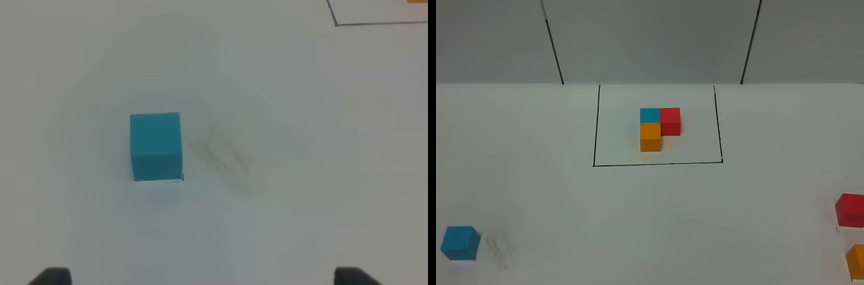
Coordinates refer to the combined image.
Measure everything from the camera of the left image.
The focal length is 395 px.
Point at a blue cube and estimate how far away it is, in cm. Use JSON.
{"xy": [155, 145], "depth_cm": 32.8}
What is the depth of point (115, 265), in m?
0.325
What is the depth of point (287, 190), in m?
0.357
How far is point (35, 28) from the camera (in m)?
0.469
